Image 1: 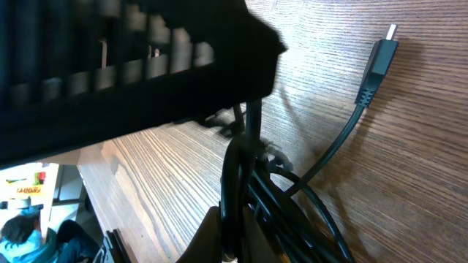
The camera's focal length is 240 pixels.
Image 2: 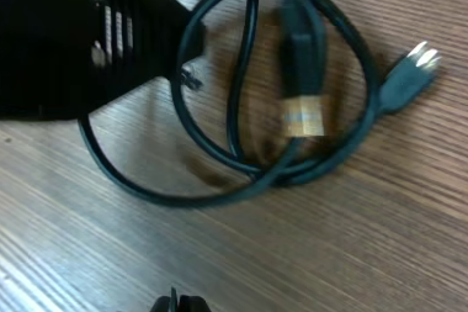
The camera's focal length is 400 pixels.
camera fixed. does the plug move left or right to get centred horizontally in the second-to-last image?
Left

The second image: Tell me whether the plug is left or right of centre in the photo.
Right

